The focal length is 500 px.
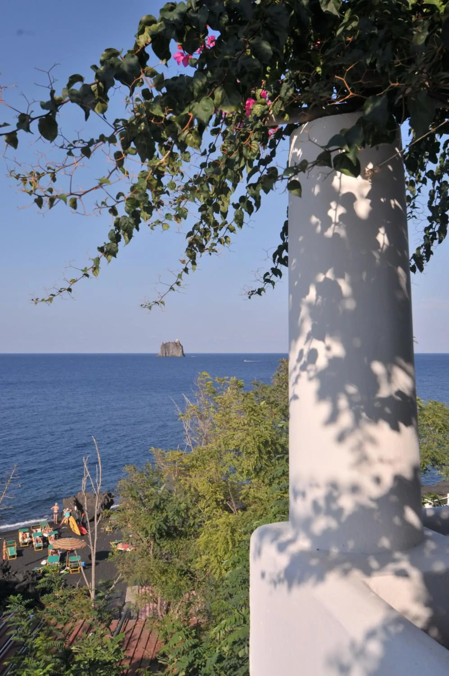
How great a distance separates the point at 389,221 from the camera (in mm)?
1386

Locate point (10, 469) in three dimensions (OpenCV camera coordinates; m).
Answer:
(-14.70, 9.06, 34.59)

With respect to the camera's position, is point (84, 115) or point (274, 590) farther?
point (274, 590)

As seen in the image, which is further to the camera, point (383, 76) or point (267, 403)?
point (267, 403)

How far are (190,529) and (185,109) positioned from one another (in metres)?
11.4

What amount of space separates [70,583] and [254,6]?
760 inches

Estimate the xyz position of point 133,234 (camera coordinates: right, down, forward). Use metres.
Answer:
(-0.27, -0.31, 1.50)

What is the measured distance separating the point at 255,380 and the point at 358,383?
1291 cm

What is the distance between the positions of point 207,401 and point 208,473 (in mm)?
2865

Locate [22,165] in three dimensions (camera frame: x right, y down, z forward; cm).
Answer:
(-65, -55, 162)

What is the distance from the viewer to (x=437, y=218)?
265 cm

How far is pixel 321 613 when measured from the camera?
45.8 inches

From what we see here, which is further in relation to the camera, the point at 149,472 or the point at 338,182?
the point at 149,472

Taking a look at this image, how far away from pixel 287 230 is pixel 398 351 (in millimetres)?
1100

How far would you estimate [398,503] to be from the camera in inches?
52.8

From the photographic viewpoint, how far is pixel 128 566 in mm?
11977

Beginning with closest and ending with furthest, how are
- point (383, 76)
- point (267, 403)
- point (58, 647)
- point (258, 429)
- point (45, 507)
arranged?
point (383, 76), point (58, 647), point (258, 429), point (267, 403), point (45, 507)

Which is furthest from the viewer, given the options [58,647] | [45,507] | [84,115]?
[45,507]

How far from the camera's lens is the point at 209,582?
382 inches

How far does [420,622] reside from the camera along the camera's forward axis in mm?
1306

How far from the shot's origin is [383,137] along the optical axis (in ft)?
3.52

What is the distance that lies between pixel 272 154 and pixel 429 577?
4.93ft

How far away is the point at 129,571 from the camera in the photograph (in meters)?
11.9
